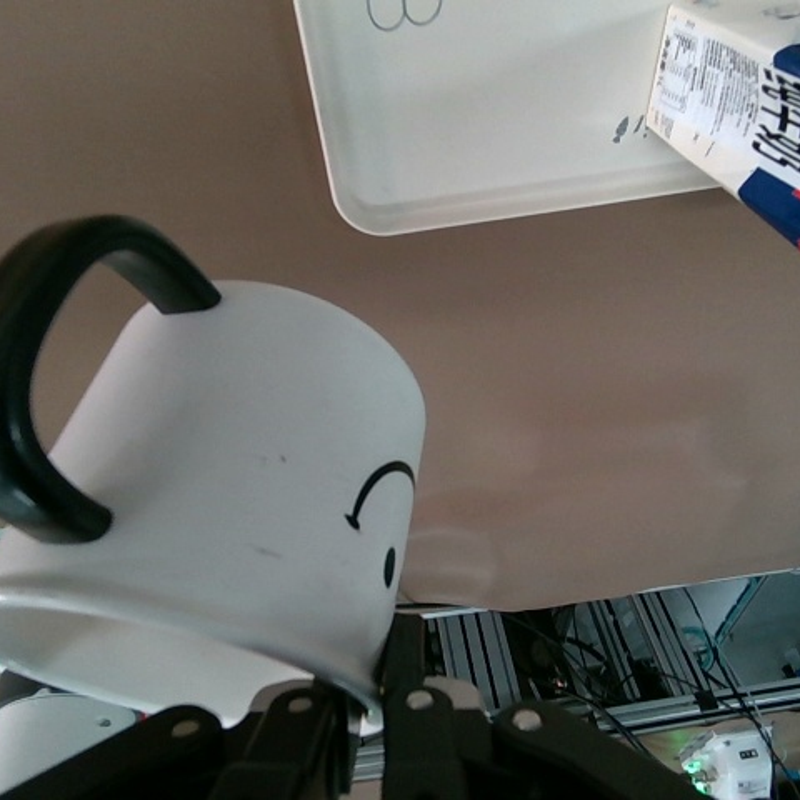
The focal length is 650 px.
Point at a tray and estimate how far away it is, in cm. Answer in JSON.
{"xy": [467, 109], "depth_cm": 39.7}
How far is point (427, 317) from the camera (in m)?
0.50
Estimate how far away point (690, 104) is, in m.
0.37
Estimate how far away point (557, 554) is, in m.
0.76
